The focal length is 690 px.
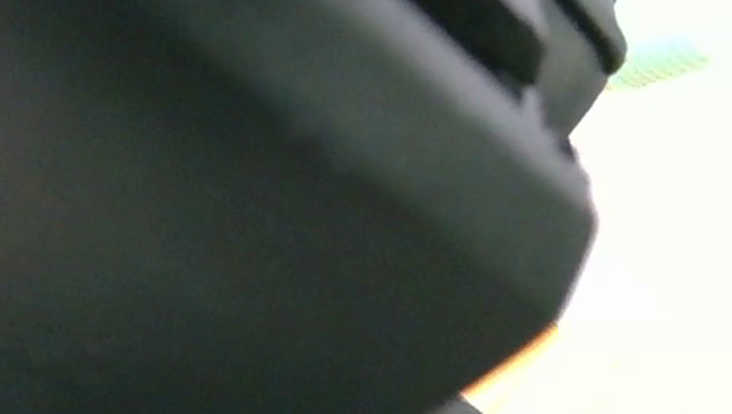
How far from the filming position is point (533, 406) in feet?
1.821

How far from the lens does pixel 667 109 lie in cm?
56.2

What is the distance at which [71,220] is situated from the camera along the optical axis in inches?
1.67

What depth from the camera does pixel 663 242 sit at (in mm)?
611

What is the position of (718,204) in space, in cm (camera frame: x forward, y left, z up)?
(57.1, -28.0, 0.1)

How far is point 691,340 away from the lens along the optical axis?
24.99 inches

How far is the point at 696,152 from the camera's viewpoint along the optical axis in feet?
1.851

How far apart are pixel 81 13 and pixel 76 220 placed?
13 mm

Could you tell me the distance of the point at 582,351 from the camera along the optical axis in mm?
611

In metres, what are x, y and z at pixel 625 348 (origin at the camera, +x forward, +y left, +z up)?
(0.672, -0.247, -0.136)

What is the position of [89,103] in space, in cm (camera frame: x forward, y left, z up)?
(4.0, 1.6, 0.6)

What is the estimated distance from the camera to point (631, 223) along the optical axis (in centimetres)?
62.0

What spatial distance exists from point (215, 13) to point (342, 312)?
0.022 meters

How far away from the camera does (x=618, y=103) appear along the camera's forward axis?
584 mm
